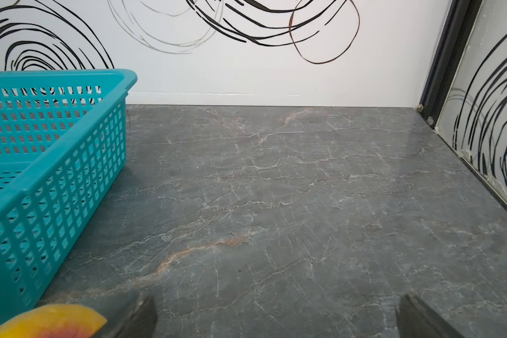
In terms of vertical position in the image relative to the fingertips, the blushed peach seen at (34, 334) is further down.
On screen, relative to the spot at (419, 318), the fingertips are higher.
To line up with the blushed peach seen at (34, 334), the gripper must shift left.
